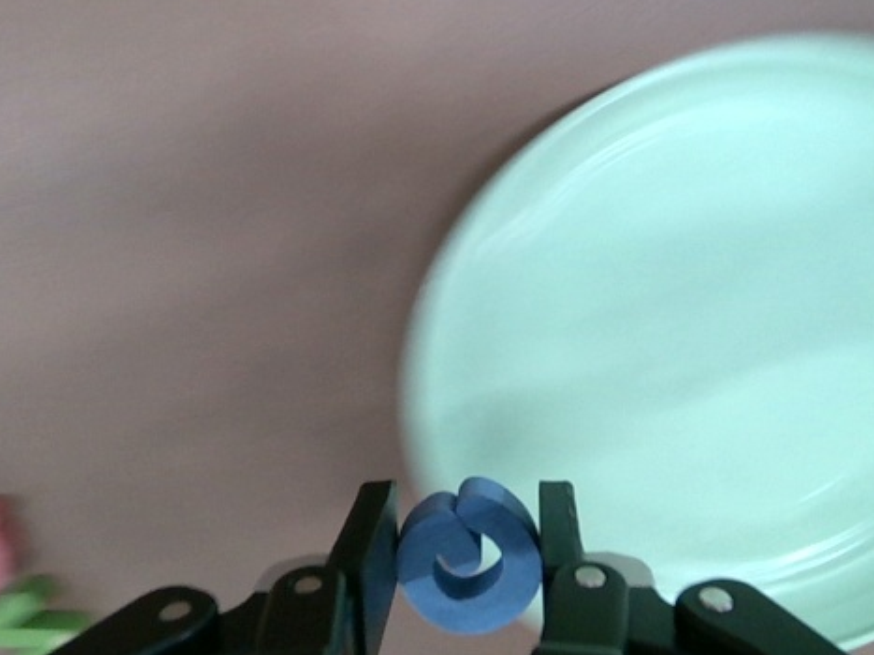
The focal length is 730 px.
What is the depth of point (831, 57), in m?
0.179
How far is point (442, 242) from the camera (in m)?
0.216
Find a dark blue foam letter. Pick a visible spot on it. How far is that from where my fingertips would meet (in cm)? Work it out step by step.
Where the fingertips would meet: at (465, 519), depth ≈ 16.4 cm
Dark blue foam letter: at (466, 558), depth ≈ 14.7 cm
Forward = object depth - fingertip depth = 14.7 - 16.4 = -1.7 cm
Right of the fingertips ≈ 0.1 cm
Down from the fingertips ≈ 0.2 cm
Straight-line distance = sqrt(forward^2 + right^2 + down^2) = sqrt((-1.7)^2 + 0.1^2 + 0.2^2) = 1.7 cm
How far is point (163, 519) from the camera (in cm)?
24.5
